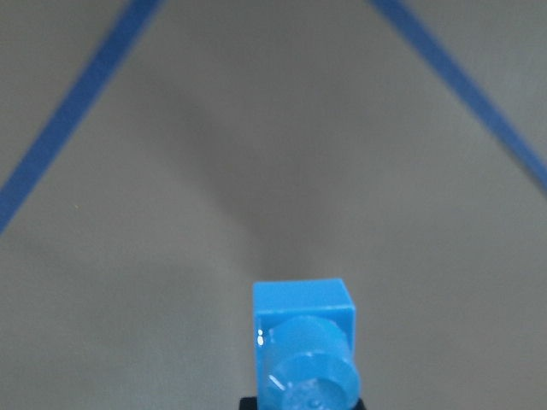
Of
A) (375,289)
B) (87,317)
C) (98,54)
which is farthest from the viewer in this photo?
(375,289)

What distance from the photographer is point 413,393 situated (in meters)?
0.221

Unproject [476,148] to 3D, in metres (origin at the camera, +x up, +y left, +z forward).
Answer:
(0.029, -0.100, 0.196)

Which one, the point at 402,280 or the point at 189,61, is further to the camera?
the point at 402,280

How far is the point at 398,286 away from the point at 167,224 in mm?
119

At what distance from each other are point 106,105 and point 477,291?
0.205 meters

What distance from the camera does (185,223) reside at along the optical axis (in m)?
0.179

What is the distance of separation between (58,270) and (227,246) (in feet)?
0.246

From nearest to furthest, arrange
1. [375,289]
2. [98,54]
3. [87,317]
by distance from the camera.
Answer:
[98,54] → [87,317] → [375,289]

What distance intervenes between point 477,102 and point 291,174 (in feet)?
0.319

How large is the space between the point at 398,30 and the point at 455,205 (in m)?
0.089

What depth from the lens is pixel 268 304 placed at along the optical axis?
129mm

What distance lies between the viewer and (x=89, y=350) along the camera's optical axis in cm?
18.6

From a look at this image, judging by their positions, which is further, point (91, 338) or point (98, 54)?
point (91, 338)

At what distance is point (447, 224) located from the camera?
0.661 ft

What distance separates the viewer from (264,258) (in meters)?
0.189

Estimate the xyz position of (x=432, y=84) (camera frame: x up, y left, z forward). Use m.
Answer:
(0.057, -0.073, 0.185)

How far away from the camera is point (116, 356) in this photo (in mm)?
189

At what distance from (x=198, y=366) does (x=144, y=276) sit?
0.177ft

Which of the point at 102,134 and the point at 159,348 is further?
the point at 159,348

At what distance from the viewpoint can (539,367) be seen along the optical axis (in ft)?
0.764

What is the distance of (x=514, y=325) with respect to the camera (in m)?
0.223

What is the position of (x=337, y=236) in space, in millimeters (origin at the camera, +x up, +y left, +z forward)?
(-14, -31, 192)
